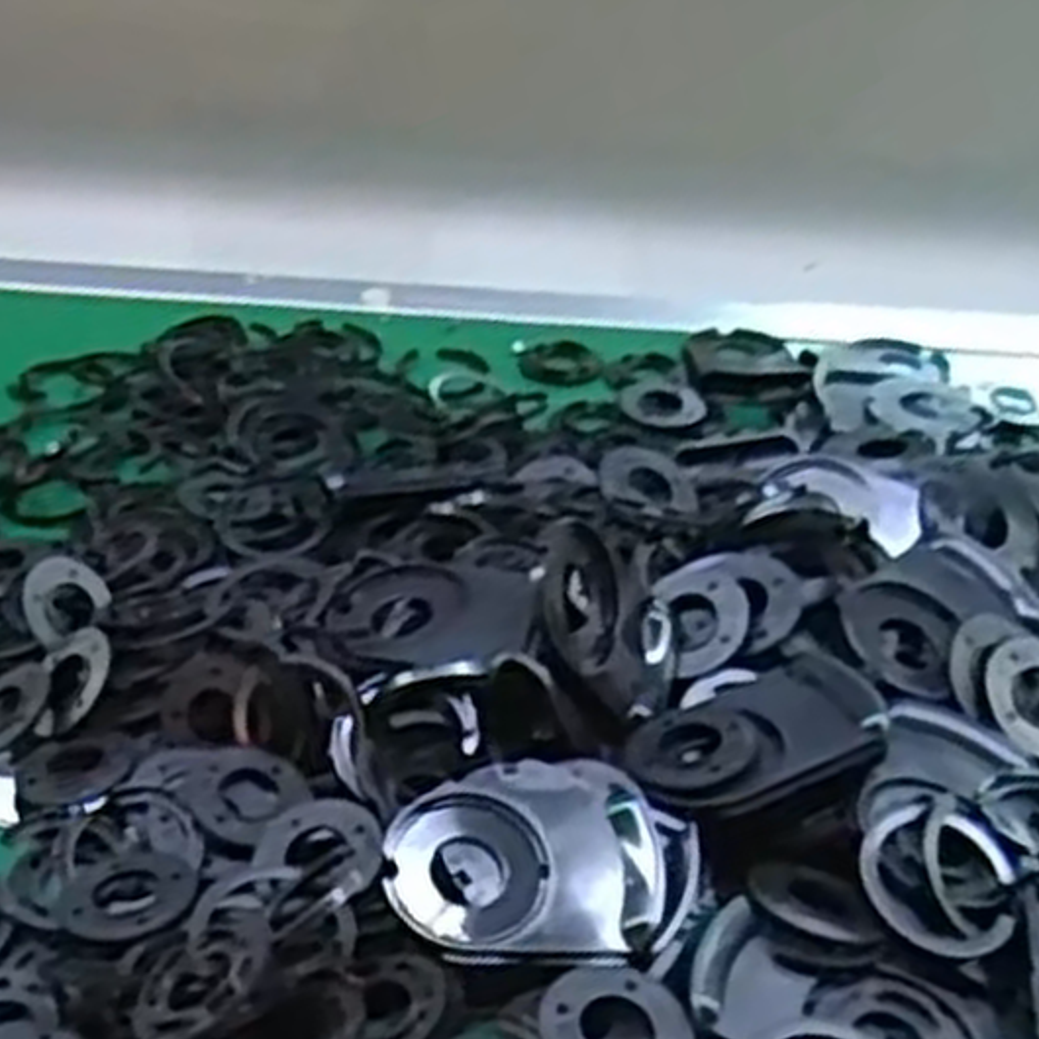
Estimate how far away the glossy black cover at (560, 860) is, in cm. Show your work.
Edge pixels: (388, 864), (700, 858)
Physical size ≈ 10.0 cm
Apparent size = √((700 - 388)² + (864 - 858)²) = 312 px
Focal length ≈ 1570 px
Depth = focal length × physical size / apparent size = 1570 × 10.0 / 312 = 50.3 cm
